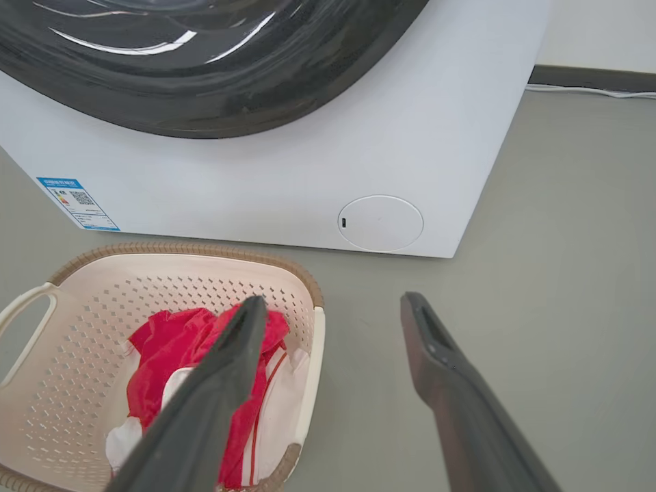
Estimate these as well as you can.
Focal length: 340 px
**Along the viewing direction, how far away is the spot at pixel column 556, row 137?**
68.1 cm

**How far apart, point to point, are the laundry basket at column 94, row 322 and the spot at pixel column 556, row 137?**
85.7 cm

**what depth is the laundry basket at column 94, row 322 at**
41.2 cm

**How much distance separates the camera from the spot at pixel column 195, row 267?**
40.9 cm

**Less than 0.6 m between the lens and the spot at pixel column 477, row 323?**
Yes

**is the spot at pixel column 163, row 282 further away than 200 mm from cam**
Yes

